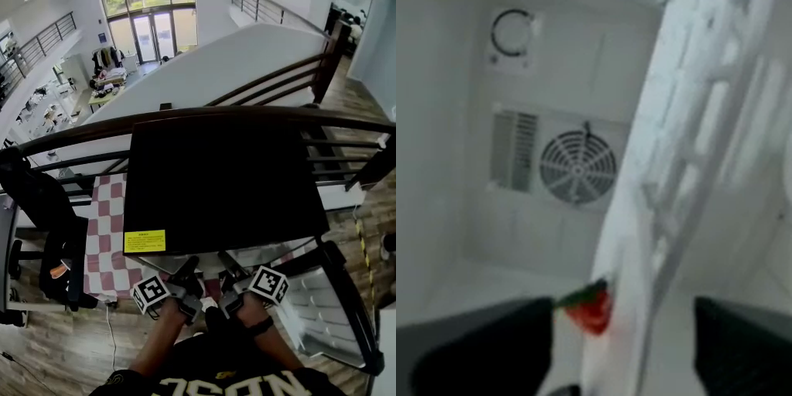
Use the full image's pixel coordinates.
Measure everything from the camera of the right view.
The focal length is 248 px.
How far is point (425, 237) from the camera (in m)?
0.202
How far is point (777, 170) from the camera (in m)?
0.277
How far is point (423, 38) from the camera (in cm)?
13.8
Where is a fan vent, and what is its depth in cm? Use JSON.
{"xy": [577, 165], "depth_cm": 25.3}
